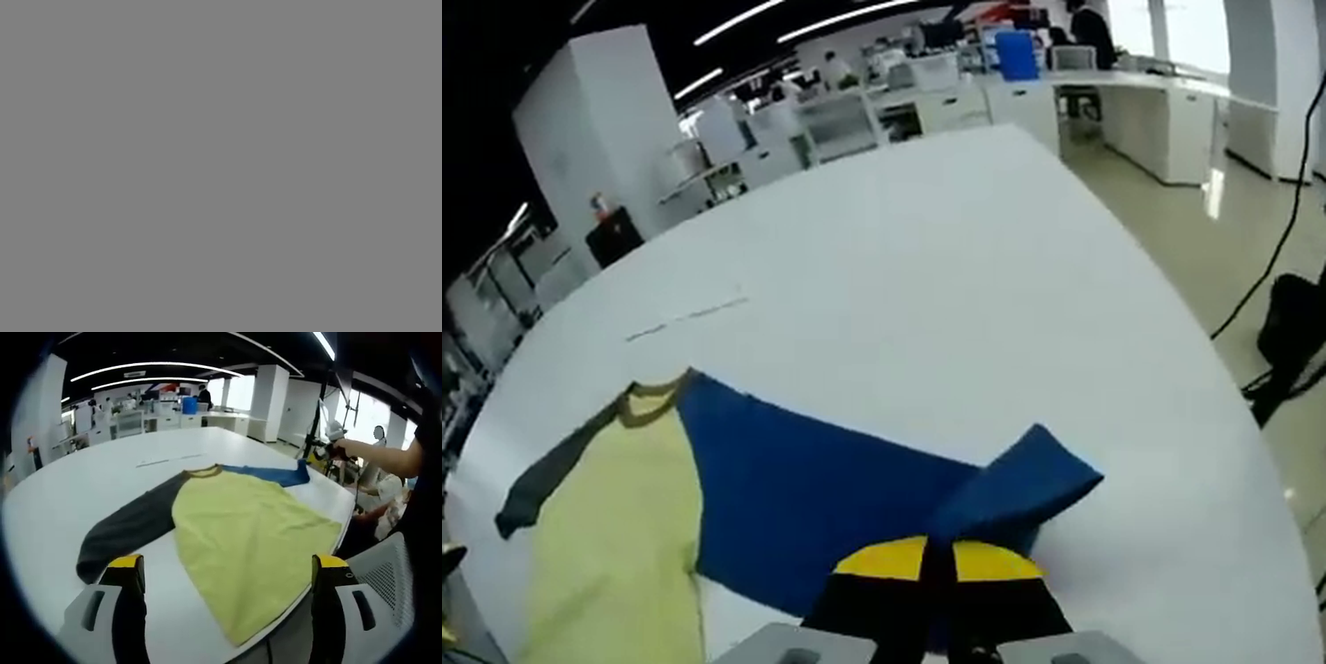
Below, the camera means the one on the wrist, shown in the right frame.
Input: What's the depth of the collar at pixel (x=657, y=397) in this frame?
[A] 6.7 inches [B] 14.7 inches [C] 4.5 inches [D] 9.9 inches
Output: B
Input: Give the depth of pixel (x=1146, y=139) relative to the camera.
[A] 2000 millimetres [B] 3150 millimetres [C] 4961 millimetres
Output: A
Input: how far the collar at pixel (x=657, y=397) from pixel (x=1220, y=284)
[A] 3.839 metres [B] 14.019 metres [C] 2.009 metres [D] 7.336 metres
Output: C
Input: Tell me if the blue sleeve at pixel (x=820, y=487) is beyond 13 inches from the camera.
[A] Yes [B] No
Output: B
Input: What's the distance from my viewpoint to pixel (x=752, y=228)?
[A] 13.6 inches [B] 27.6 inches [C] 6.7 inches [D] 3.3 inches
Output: B
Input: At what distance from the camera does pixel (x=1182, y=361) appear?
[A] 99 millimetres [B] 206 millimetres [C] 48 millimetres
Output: B
